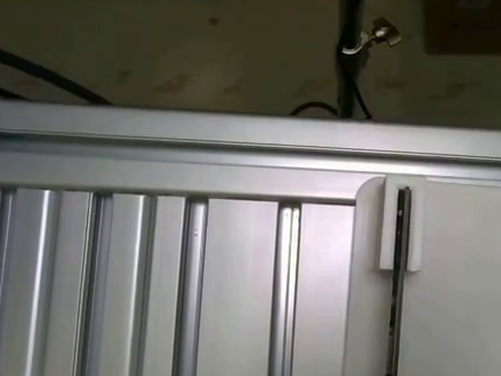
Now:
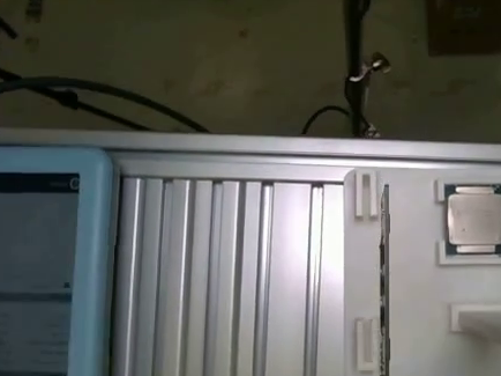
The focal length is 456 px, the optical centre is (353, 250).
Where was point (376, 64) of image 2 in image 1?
[381, 33]
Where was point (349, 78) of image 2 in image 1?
[341, 49]
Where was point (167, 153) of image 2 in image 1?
[13, 140]
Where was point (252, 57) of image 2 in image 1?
[222, 47]
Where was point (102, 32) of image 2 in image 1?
[44, 12]
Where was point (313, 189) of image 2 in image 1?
[282, 210]
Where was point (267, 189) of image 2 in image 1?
[199, 208]
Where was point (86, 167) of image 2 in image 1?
out of view
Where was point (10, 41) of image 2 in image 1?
out of view
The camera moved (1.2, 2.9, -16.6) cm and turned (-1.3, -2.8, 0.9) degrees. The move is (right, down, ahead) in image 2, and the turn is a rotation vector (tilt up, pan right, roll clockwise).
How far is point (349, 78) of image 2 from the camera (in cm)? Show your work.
Match in image 1: (341, 49)
Lens distortion: small
Corrected for the turn = (341, 49) rotated by (1.3, 2.8, -0.9) degrees = (360, 37)
Shift in y = 37 - 78 = -41 px
Pixels from centre = 37 - 250 = -213 px
Depth = (focal length * move down - pixels from centre * move ahead) / shift = (456 * 2.9 - (-213) * (-16.6)) / (-41) = (1322.4 - 3535.8) / (-41) = -2213.4 / (-41) = 54.0 cm
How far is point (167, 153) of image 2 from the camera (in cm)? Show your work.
Match in image 1: (13, 140)
Lens distortion: too large to triangulate
Estimated depth: about 36.4 cm
